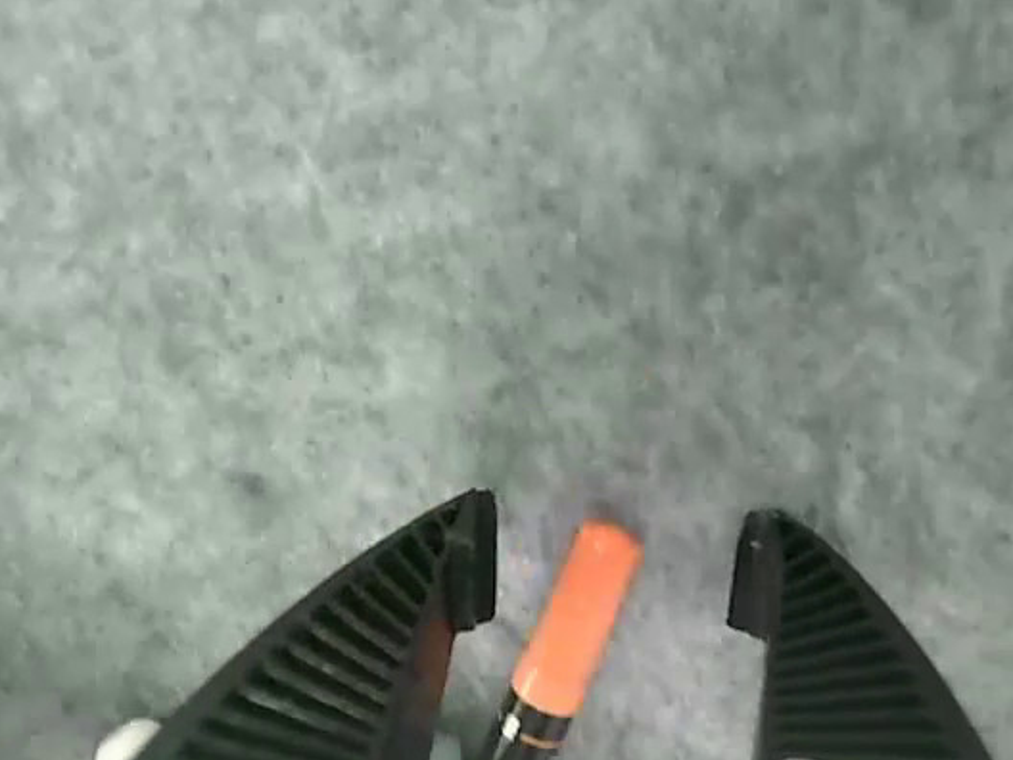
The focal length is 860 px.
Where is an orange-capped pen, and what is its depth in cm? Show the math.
Location: (563, 657)
Edge pixels: (512, 673), (580, 705)
Size in pixels = √((580 - 512)² + (705 - 673)²) = 75 px
Physical size ≈ 1.0 cm
Depth = focal length × physical size / size in pixels = 860 × 1.0 / 75 = 11.5 cm
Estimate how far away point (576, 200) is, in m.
0.12
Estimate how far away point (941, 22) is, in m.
0.11
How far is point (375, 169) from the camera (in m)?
0.12
